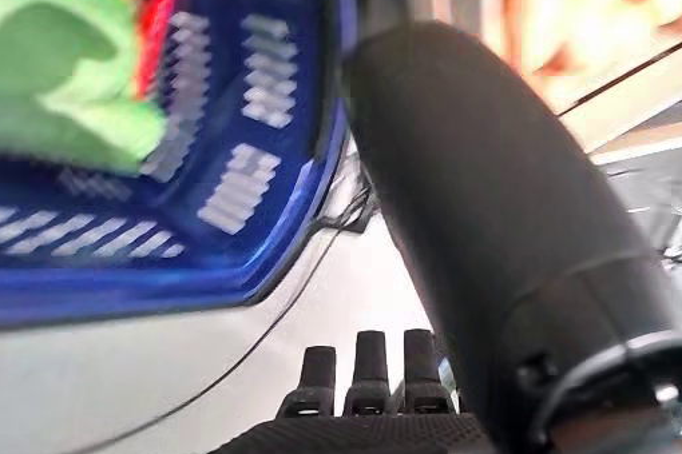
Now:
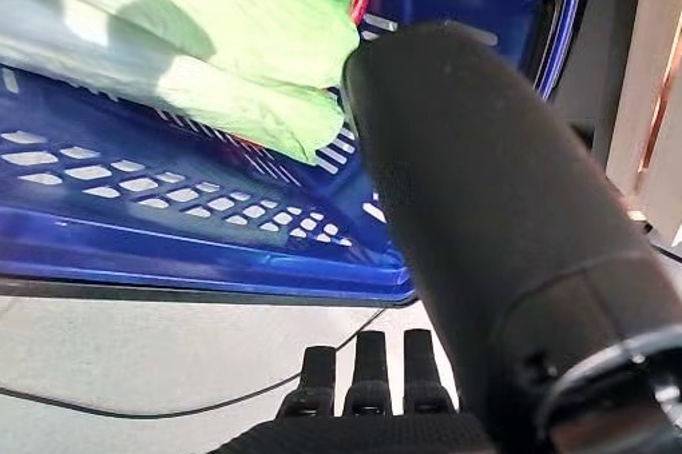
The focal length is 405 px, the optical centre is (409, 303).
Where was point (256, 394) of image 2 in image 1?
[154, 418]
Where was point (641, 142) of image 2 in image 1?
hidden
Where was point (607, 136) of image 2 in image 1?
hidden
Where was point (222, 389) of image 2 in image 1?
[111, 419]
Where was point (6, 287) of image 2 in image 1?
out of view
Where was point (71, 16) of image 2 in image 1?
out of view
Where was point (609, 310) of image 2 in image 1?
on the gripper
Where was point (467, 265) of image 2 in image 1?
on the gripper
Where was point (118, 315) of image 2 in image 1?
out of view
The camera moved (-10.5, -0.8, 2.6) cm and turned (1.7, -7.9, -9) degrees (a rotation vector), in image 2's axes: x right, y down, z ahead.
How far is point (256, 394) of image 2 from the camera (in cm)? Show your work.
Same point in image 1: (154, 418)
Lens distortion: small
With the camera's turn undone = (154, 418) rotated by (-1.7, 7.9, 9) degrees = (210, 387)
Shift in x = 210 − 256 = -46 px
Pixels from centre = 210 − 409 = -199 px
Depth = (focal length × move right − pixels from centre × move ahead) / shift = (405 × (-10.5) − (-199) × 2.6) / (-46) = (-4252.5 − (-517.4)) / (-46) = -3735.1 / (-46) = 81.2 cm
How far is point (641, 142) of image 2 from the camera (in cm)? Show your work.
Same point in image 1: hidden, so can't triangulate
Depth ≈ 38.9 cm
